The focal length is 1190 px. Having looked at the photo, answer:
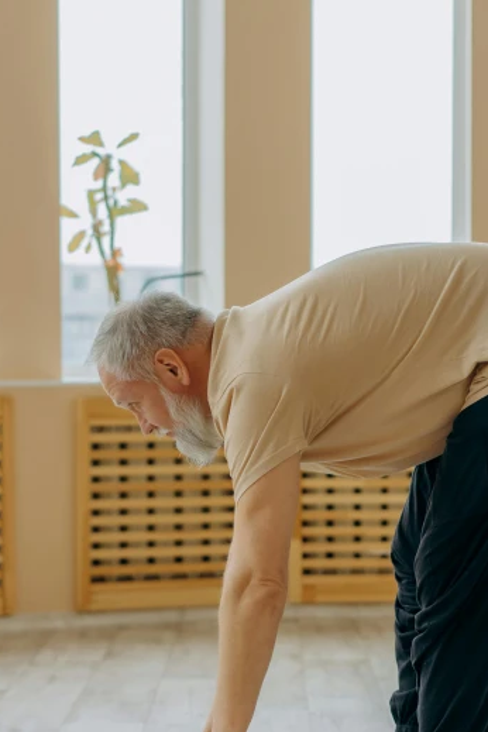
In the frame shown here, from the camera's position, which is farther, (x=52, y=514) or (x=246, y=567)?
(x=52, y=514)

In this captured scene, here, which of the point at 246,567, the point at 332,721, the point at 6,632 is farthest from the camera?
the point at 6,632

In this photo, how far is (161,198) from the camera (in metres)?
4.73

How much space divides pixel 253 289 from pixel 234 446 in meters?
2.55

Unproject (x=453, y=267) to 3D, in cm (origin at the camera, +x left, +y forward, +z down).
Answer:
(-34, 195, -16)

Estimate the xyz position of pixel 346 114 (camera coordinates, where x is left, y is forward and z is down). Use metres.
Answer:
(-0.41, 4.76, -0.99)

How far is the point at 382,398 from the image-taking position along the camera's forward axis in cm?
191

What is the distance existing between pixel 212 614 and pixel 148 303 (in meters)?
2.55

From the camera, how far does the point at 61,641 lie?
12.9 feet

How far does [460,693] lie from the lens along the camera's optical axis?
75.3 inches

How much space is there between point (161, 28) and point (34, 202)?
1007mm

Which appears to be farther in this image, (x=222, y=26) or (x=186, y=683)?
(x=222, y=26)

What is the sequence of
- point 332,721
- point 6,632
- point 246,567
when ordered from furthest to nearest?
1. point 6,632
2. point 332,721
3. point 246,567

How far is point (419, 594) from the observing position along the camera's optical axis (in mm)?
2001

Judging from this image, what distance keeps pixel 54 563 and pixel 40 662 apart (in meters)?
0.57

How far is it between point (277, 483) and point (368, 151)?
10.4ft

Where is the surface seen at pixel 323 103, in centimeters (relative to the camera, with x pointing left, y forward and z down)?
(-31, 474, -103)

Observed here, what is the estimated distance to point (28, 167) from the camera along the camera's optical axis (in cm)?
420

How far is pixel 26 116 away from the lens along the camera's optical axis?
4.20 meters

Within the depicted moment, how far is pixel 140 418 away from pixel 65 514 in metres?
2.18

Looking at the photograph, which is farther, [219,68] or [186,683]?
[219,68]

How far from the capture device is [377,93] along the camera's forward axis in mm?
4772

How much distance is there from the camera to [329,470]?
2.15m
